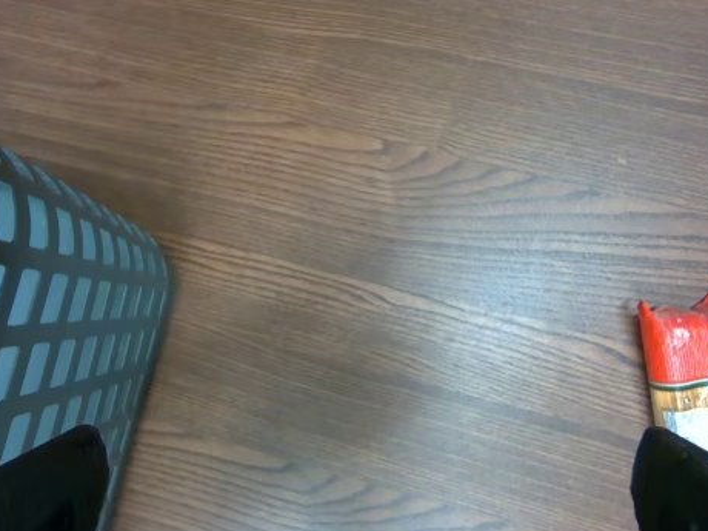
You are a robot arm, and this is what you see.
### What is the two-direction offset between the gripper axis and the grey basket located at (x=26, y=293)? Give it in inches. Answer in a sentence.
The gripper should go 6.0 in left and 1.3 in down.

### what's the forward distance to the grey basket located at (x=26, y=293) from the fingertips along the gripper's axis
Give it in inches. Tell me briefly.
About 5.0 in.

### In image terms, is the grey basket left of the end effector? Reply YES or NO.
YES

